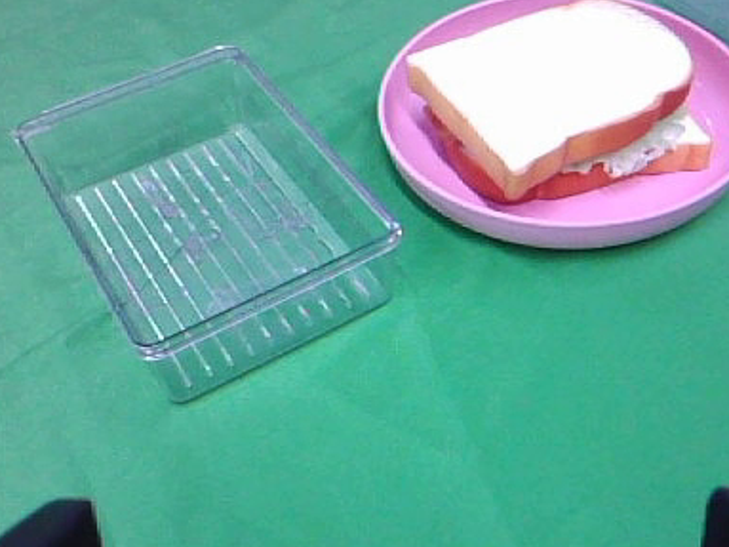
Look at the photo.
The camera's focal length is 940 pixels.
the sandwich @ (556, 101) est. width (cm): 14.0
